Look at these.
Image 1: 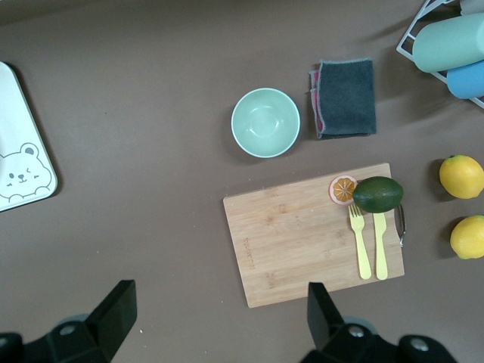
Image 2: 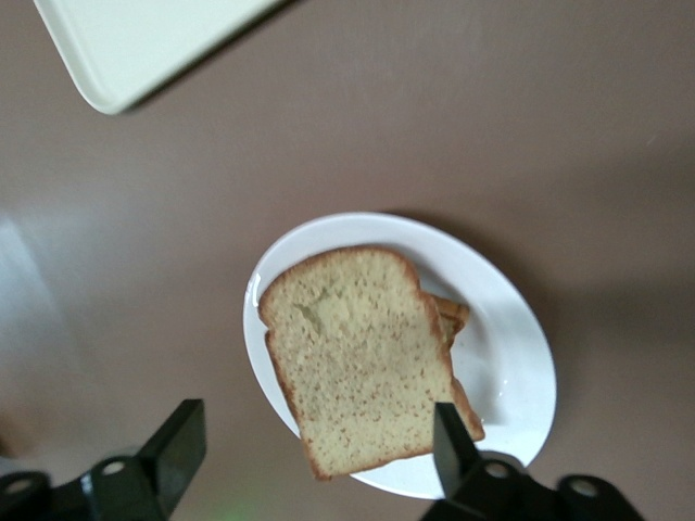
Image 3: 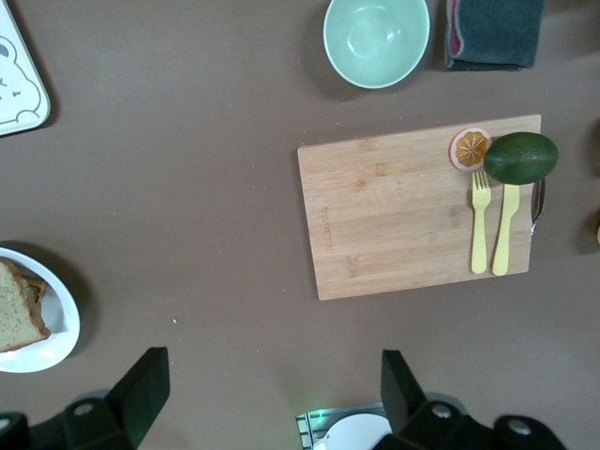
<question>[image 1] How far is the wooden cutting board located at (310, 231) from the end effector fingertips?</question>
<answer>Roughly 44.1 centimeters.</answer>
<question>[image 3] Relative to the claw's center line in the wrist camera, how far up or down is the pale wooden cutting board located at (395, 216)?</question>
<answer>3.3 centimeters up.</answer>
